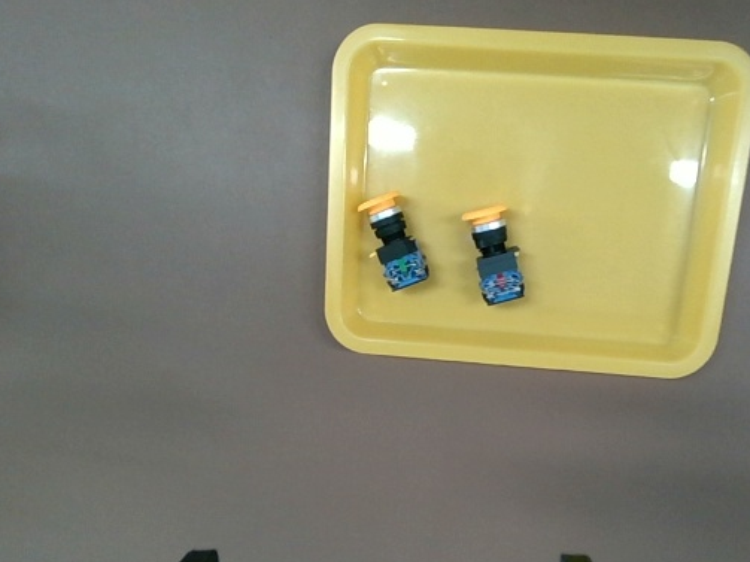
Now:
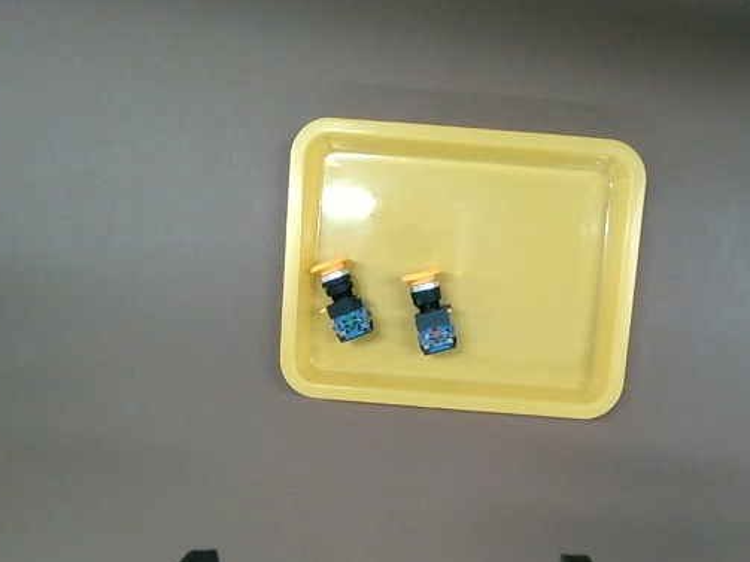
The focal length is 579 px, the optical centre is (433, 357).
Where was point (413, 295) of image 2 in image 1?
[475, 237]
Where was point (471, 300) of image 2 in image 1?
[542, 241]
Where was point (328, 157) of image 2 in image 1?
[376, 73]
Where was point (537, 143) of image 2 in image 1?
[627, 49]
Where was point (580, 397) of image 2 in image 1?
[665, 353]
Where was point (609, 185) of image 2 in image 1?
[709, 100]
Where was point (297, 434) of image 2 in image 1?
[344, 392]
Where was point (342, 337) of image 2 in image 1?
[394, 285]
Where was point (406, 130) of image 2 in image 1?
[468, 36]
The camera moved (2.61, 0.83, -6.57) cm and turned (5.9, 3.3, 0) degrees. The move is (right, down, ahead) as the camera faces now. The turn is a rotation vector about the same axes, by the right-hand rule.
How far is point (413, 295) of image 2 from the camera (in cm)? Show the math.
In image 1: (475, 237)
Lens distortion: small
Corrected for the turn = (475, 237) rotated by (-5.9, -3.3, 0) degrees = (441, 298)
Disparity in x = 441 - 413 = 28 px
Pixels from centre = 441 - 433 = 8 px
Depth = (focal length × move right - pixels from centre × move ahead) / disparity = (579 × 2.61 - 8 × (-6.57)) / 28 = (1511.19 - (-52.56)) / 28 = 1563.75 / 28 = 55.8 cm
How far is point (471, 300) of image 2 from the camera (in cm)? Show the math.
In image 1: (542, 241)
Lens distortion: small
Corrected for the turn = (542, 241) rotated by (-5.9, -3.3, 0) degrees = (506, 303)
Disparity in x = 506 - 471 = 35 px
Pixels from centre = 506 - 433 = 73 px
Depth = (focal length × move right - pixels from centre × move ahead) / disparity = (579 × 2.61 - 73 × (-6.57)) / 35 = (1511.19 - (-479.61)) / 35 = 1990.8 / 35 = 56.9 cm
